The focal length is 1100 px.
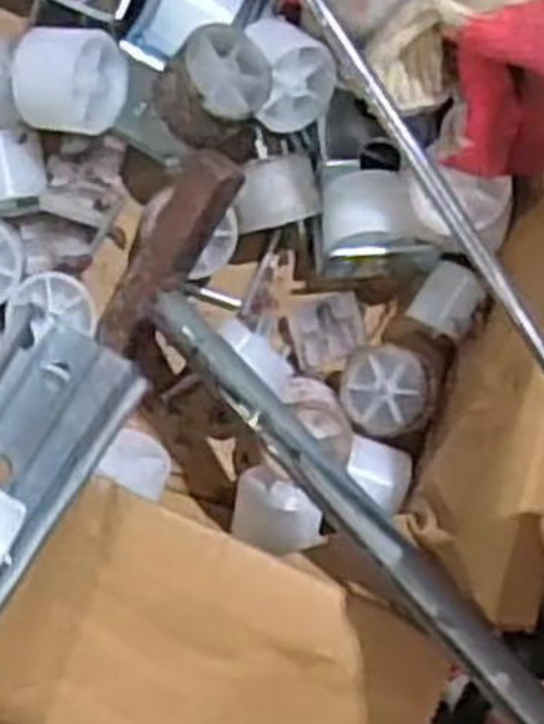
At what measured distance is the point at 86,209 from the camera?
1.357 ft

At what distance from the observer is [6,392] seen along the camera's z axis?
349 mm

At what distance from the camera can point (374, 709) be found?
1.164 feet

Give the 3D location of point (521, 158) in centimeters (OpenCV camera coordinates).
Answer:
(8.5, -6.9, 39.5)

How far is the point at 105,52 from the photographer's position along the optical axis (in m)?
0.39

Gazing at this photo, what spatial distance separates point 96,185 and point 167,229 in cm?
3.8

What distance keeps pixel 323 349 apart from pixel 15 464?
0.487 ft

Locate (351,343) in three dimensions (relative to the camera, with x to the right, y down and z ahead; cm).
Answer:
(3.1, -0.7, 44.9)

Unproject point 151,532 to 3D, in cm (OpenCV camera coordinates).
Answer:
(-4.0, 5.7, 35.7)

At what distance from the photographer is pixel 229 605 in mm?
357

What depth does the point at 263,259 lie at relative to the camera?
17.83 inches

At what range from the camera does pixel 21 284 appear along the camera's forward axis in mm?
412

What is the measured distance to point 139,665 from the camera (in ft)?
1.22

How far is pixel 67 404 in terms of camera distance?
1.169 ft
